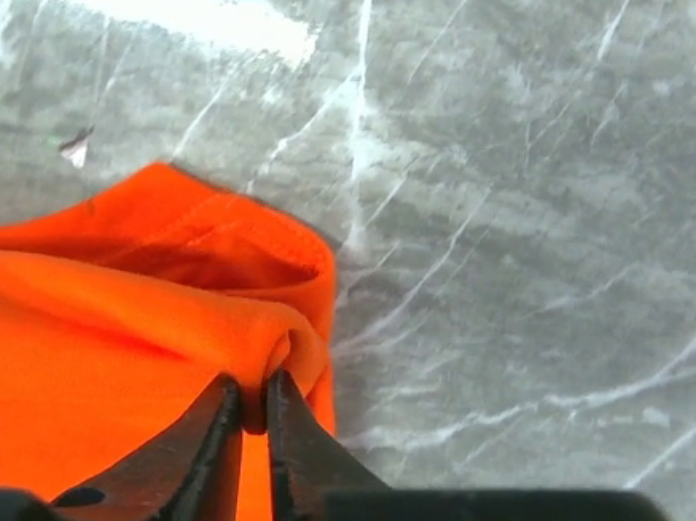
**Question:** Looking down the gripper's axis, how far ahead of the tips is the smooth orange cloth near (x=15, y=356), in centimetres? Leave out the unit.
**Answer:** 2.1

**Question:** Does the end effector have to travel left to line up with the smooth orange cloth near (x=15, y=356)?
**Answer:** Yes.

